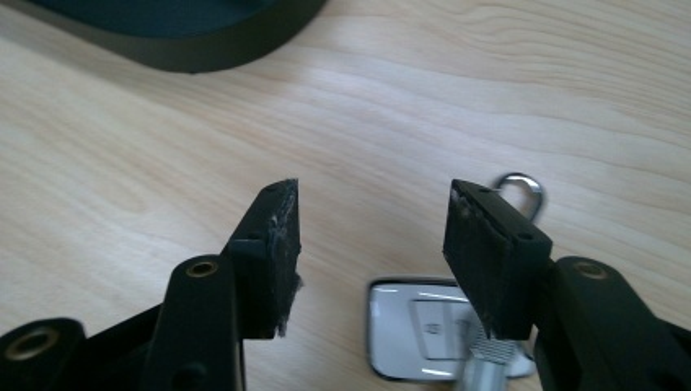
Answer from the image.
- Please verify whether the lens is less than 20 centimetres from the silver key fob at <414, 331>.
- yes
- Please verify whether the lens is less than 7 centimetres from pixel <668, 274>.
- no
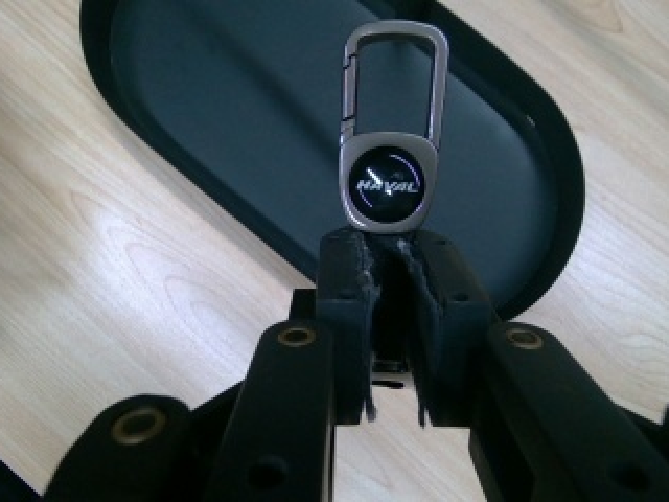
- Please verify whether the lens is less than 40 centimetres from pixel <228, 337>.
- yes
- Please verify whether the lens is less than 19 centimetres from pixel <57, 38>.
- no
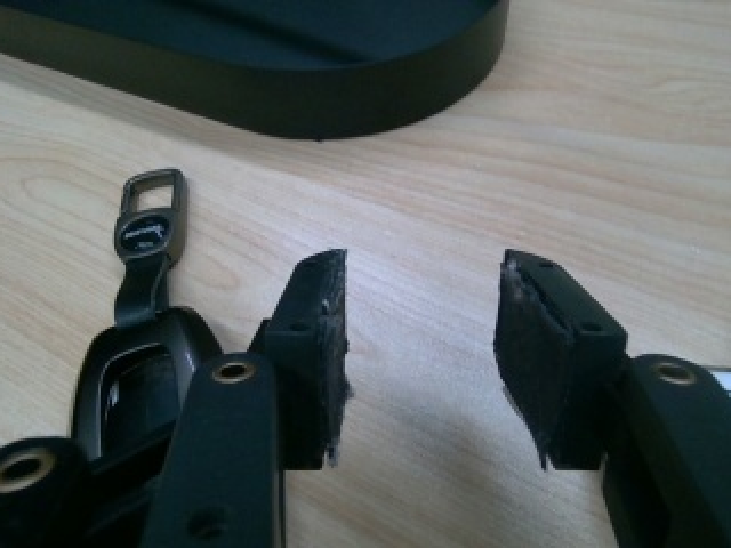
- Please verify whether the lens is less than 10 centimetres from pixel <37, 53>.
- no
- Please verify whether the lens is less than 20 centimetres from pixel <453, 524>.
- yes
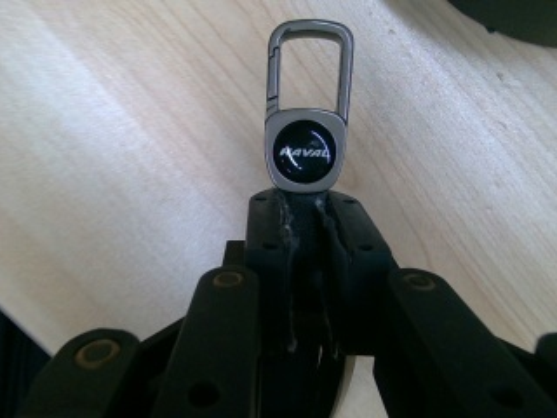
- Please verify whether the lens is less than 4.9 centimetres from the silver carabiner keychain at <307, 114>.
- no
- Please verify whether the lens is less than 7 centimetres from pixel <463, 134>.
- no
